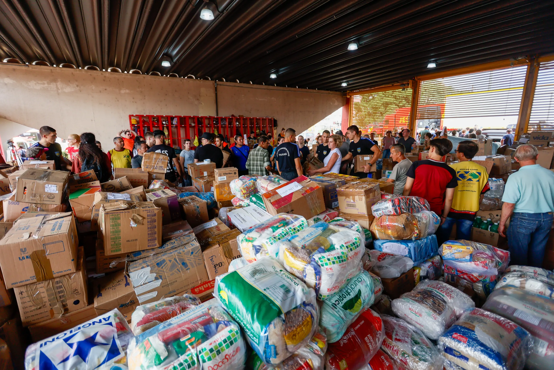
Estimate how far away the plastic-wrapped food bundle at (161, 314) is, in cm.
118.8
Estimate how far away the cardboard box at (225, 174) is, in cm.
311.1
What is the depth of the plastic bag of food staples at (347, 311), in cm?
119.5
